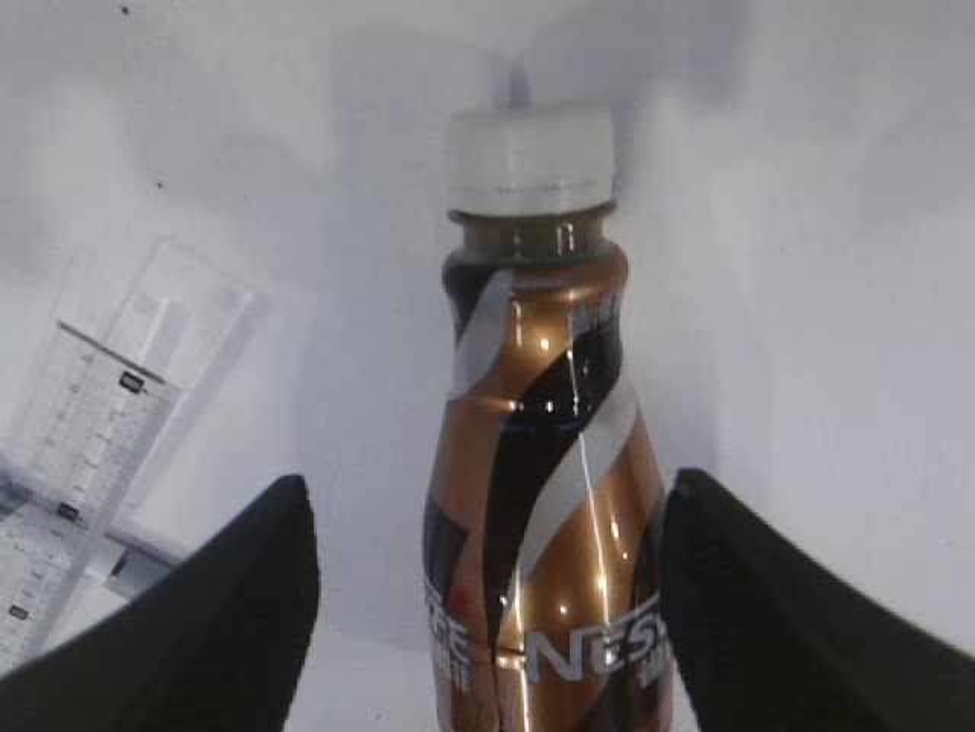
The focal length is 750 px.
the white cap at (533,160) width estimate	0.018m.
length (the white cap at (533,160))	0.030m.
